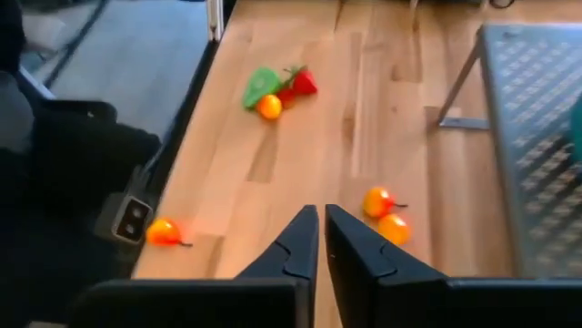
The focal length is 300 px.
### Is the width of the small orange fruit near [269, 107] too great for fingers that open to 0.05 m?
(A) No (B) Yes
A

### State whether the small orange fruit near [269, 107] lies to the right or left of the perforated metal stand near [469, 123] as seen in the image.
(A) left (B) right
A

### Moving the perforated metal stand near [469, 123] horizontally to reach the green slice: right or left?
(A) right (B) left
B

